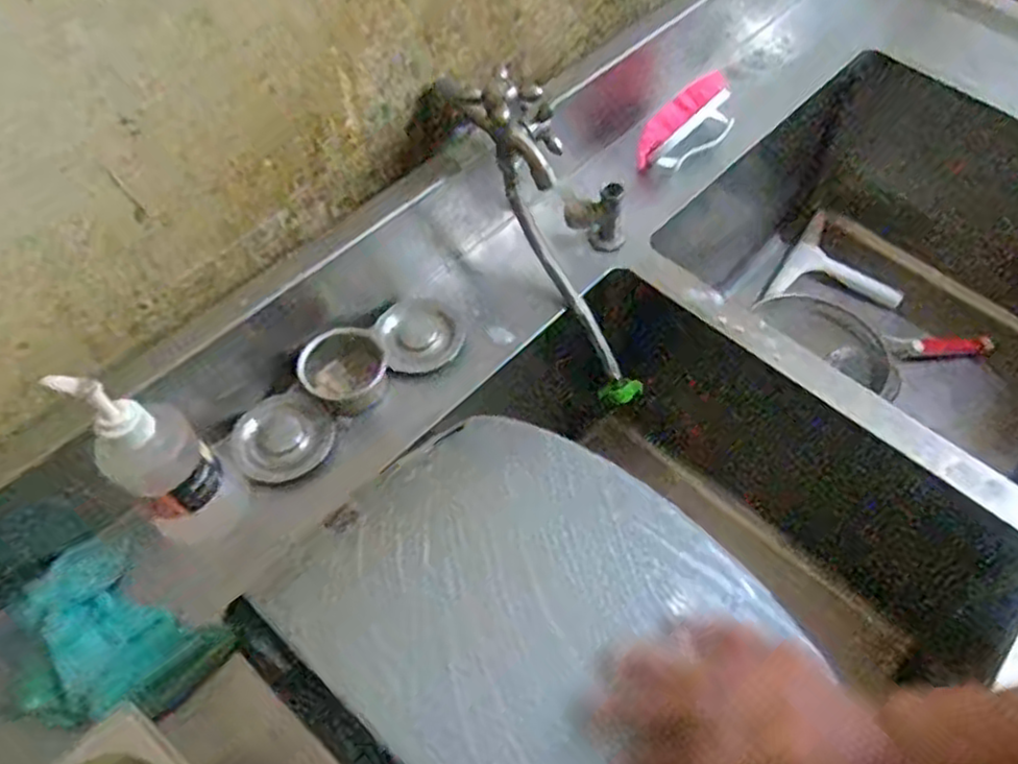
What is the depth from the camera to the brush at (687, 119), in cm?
86.7
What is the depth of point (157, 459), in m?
0.52
